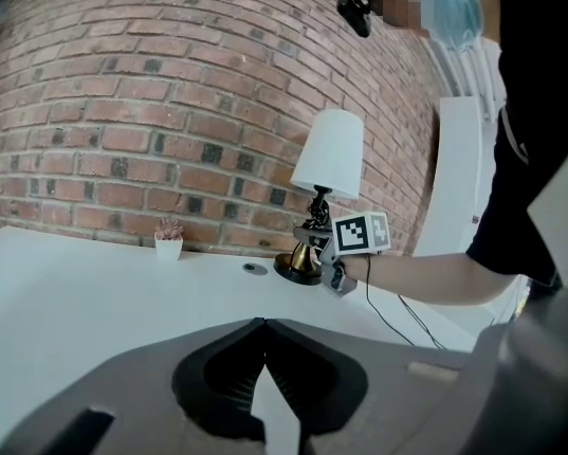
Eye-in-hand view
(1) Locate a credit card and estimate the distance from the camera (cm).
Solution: I'd need a view that shows the credit card, and this one doesn't.
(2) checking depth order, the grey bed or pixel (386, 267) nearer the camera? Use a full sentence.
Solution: This image doesn't seem to have a grey bed in it.
